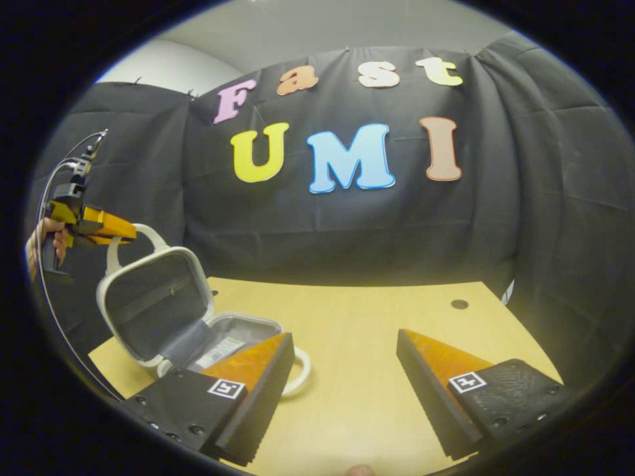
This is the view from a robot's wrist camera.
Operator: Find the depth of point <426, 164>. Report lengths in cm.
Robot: ~66cm.
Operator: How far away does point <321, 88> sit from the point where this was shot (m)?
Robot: ~0.73m.
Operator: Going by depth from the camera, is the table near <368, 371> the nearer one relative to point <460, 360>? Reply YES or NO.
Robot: NO.
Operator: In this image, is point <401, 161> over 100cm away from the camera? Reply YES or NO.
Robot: NO.
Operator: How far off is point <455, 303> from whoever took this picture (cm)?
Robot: ~48cm.
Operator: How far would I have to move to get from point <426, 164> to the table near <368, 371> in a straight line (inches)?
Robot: ~30in.
